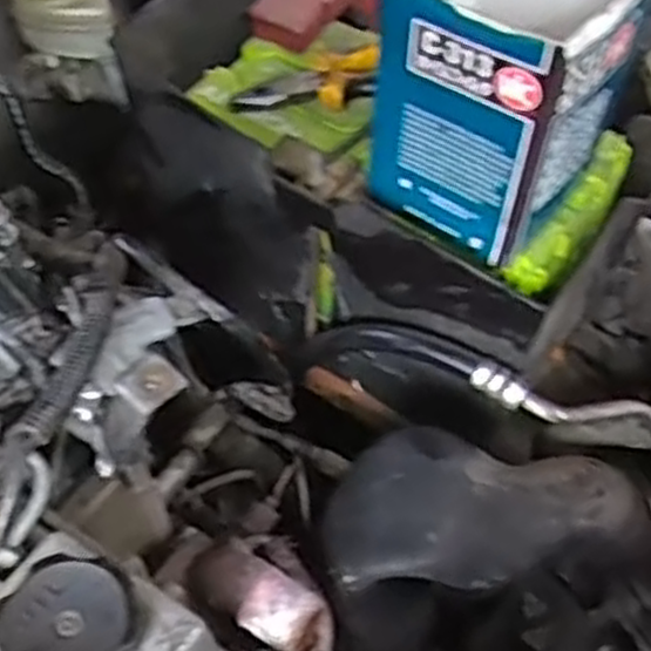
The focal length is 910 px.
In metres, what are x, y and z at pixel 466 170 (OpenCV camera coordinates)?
(0.082, -0.090, 0.531)

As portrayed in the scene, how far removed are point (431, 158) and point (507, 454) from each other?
0.905ft

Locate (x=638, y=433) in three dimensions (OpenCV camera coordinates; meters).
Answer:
(0.224, 0.077, 0.653)

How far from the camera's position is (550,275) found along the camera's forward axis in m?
0.583

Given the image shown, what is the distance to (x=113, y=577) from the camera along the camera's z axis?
42.5 centimetres

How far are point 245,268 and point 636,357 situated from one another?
0.368m

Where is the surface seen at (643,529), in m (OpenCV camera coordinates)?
(0.224, 0.144, 0.645)

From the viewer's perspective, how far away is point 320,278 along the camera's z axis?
0.686m

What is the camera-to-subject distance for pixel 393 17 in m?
0.487

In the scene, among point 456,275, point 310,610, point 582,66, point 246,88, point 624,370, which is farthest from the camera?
point 624,370

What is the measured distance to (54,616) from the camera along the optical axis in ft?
1.376

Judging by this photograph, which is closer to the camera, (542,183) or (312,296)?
(542,183)

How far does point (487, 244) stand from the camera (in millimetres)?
558

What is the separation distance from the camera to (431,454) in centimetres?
56.1

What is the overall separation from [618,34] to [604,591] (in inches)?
22.22

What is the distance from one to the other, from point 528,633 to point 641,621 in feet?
0.498

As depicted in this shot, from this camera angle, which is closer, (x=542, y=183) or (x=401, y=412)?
(x=542, y=183)

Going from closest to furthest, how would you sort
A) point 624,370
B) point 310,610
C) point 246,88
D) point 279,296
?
point 310,610 → point 246,88 → point 279,296 → point 624,370

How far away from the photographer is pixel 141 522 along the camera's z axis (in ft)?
2.028

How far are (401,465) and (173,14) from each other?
0.354 metres

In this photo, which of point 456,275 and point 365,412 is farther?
point 365,412

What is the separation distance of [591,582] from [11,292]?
60.2 cm

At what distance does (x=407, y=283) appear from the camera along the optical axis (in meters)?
0.601
